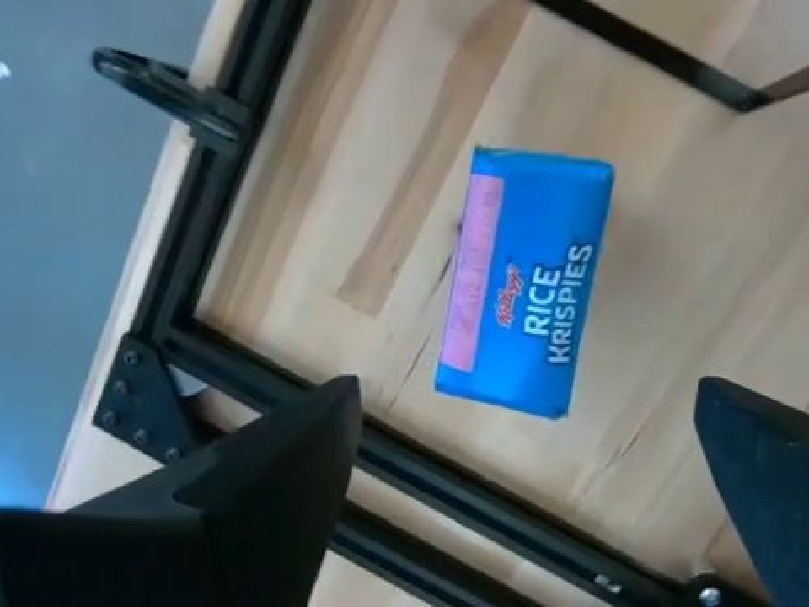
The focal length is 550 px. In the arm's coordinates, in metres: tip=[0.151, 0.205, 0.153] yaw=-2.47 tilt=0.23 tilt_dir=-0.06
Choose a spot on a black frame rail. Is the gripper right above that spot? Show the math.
Black frame rail: at (181, 321)
Where the gripper would land: (548, 350)
Offset right in the image: about -0.204 m
Offset up in the image: about -0.023 m (measured parallel to the ground, though from here the point appears above the landing spot)
Image right, in the arm's axes = (cos(yaw), sin(yaw)) = (cos(-2.47), sin(-2.47)) = (-0.783, -0.622)
Image up, in the arm's axes = (-sin(yaw), cos(yaw)) = (0.622, -0.783)
Move = offset right * image right + offset up * image up = -0.204 * (-0.783, -0.622) + (-0.023) * (0.622, -0.783) = (0.145, 0.145) m
Goal = tip + move = (0.151, 0.205) + (0.145, 0.145) = (0.296, 0.350) m
Distance to move = sqrt(0.145^2 + 0.145^2) = 0.205 m
Lined up (within 0.02 m)? 0.205 >= 0.02, so no
